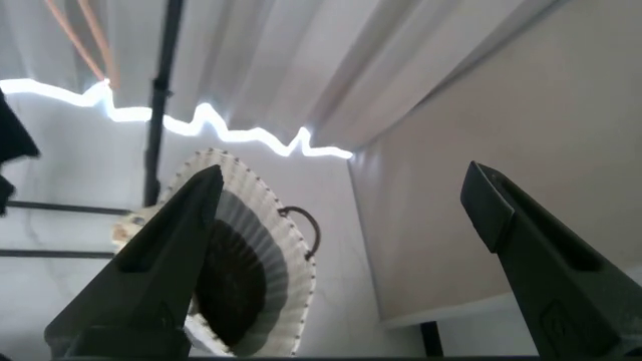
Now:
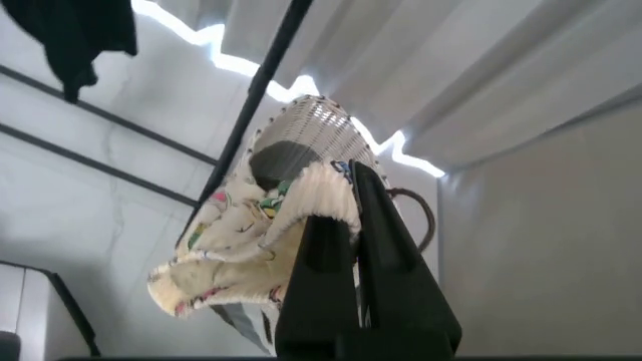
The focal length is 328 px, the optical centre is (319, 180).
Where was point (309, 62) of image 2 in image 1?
[201, 93]
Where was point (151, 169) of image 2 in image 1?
[84, 239]
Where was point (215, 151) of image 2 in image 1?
[139, 202]
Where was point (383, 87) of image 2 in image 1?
[273, 102]
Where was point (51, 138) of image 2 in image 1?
out of view
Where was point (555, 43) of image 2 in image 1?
[393, 42]
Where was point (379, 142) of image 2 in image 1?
[286, 144]
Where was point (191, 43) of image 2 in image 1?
[82, 106]
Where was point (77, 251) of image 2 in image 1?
[38, 334]
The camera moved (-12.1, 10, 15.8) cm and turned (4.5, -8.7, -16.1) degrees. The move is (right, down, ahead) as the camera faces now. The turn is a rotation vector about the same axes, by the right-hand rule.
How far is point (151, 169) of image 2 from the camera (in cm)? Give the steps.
Same point in image 1: (84, 239)
Lens distortion: small
Without the rotation = (84, 239) rotated by (-4.5, 8.7, 16.1) degrees = (141, 203)
Disparity in y = 203 - 169 = 34 px
Pixels from centre = 203 - 180 = 23 px
Depth = (focal length × move down - pixels from centre × move ahead) / disparity = (328 × 10 - 23 × 15.8) / 34 = (3280 - 363.4) / 34 = 2916.6 / 34 = 85.8 cm
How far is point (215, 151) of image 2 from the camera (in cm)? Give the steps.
Same point in image 1: (139, 202)
Lens distortion: small
Without the rotation = (139, 202) rotated by (-4.5, 8.7, 16.1) degrees = (196, 184)
Disparity in y = 184 - 151 = 33 px
Pixels from centre = 184 - 180 = 4 px
Depth = (focal length × move down - pixels from centre × move ahead) / disparity = (328 × 10 - 4 × 15.8) / 33 = (3280 - 63.2) / 33 = 3216.8 / 33 = 97.5 cm
